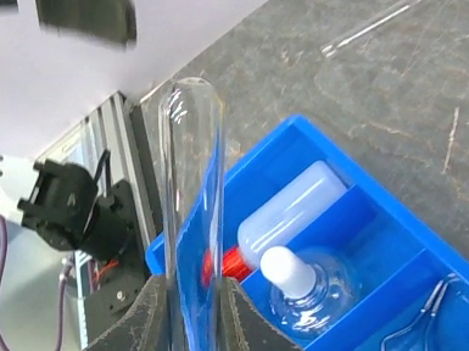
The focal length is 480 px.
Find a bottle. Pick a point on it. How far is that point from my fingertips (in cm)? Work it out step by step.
Where the fingertips would meet: at (196, 289), depth ≈ 14.9 cm
Bottle: at (314, 289), depth ≈ 36.5 cm
Ahead = object depth - fingertip depth = 36.5 - 14.9 = 21.6 cm
Right of the fingertips ≈ 8.8 cm
Down from the fingertips ≈ 3.0 cm
Total distance = √(ahead² + right² + down²) = √(21.6² + 8.8² + 3.0²) = 23.5 cm
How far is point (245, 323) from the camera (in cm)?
10.1
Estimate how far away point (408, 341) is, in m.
0.365
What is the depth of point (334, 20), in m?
0.584
